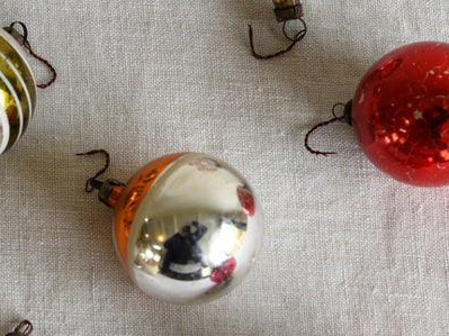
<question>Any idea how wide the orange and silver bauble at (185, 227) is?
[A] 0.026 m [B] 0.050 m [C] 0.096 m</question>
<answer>[B] 0.050 m</answer>
